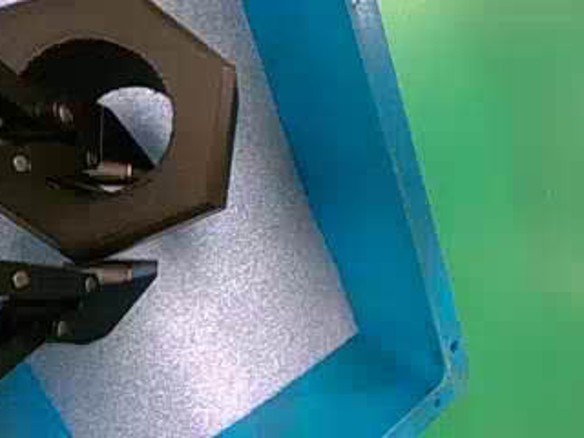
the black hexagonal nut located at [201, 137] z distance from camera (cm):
14
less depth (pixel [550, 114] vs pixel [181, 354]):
pixel [181, 354]
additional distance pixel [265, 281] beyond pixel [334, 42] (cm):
7
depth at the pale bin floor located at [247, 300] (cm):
26
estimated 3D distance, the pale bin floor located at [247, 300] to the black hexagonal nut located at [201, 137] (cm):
15
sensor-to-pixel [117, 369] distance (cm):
23
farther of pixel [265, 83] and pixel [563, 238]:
pixel [563, 238]
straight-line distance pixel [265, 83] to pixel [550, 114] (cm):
36
